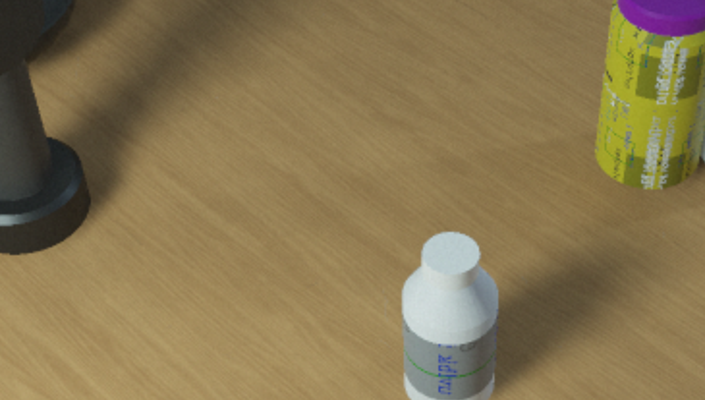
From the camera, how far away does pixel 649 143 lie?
87.8 cm

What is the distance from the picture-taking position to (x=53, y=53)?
103.8 cm

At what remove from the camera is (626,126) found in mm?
877

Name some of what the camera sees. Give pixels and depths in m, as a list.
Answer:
- bottle [449, 329]: 0.738 m

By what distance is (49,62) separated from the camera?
3.379ft

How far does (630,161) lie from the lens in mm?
893

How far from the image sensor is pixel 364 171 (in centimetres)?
93.7

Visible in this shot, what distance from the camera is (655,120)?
0.864m

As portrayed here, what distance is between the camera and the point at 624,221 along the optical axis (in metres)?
0.894
